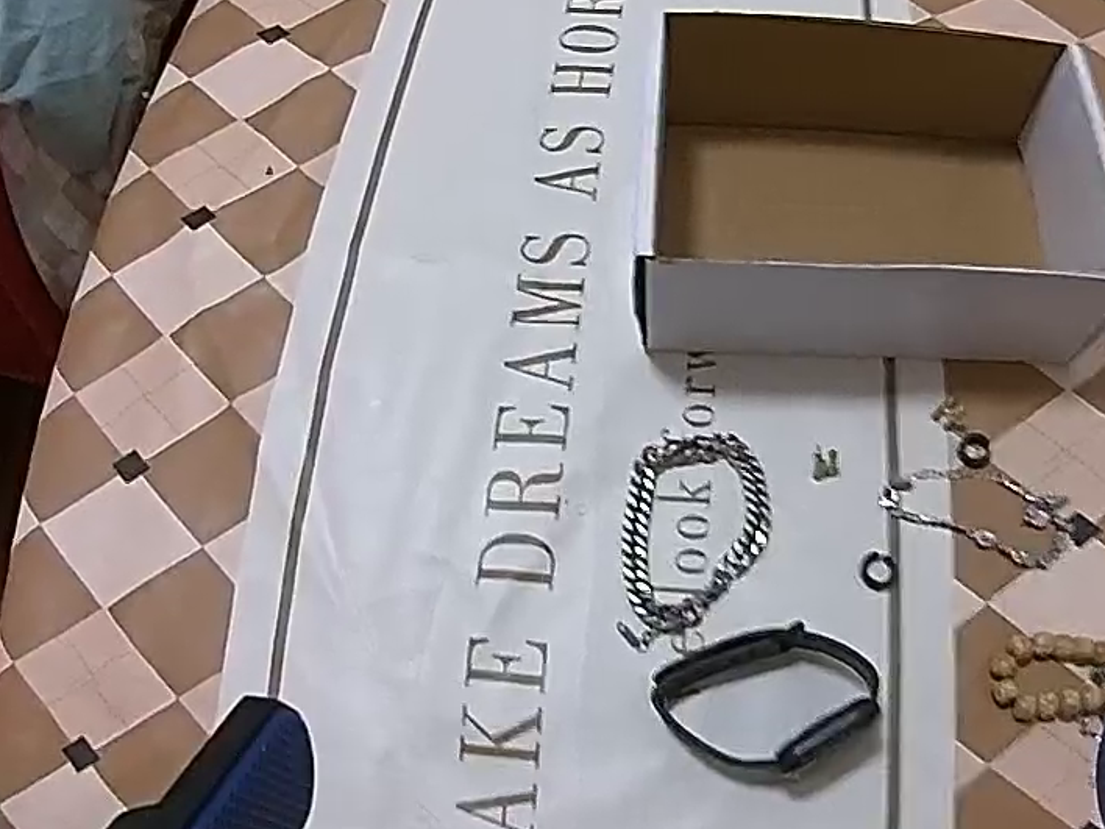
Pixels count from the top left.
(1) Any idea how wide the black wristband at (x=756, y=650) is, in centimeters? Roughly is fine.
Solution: 7
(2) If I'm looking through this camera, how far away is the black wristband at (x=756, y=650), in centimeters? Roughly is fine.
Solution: 33
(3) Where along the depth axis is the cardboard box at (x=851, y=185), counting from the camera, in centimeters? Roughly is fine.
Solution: 41
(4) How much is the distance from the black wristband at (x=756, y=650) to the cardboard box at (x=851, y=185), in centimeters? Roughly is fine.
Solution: 21
